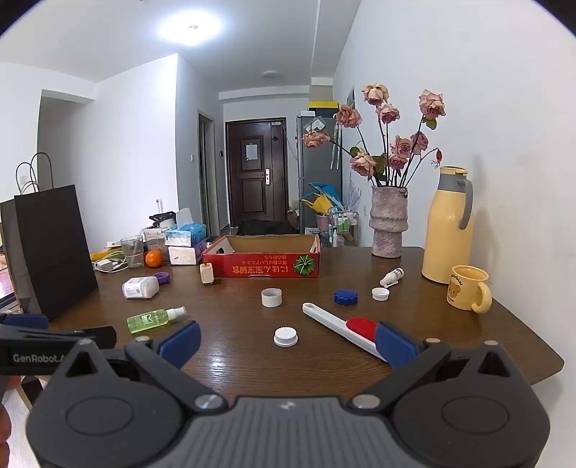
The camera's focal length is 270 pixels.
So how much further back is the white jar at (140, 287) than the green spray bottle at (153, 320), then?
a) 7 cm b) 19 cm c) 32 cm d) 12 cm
d) 12 cm
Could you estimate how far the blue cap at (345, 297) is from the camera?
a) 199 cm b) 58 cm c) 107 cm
b) 58 cm
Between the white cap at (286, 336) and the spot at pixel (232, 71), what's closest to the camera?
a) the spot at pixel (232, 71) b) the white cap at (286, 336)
b) the white cap at (286, 336)
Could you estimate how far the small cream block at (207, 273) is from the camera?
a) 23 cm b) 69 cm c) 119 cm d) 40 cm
b) 69 cm
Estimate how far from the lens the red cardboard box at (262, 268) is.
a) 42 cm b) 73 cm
b) 73 cm
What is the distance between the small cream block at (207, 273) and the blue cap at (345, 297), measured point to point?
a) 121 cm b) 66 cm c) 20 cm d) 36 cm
d) 36 cm
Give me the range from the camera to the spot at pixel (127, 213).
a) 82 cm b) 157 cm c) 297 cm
c) 297 cm
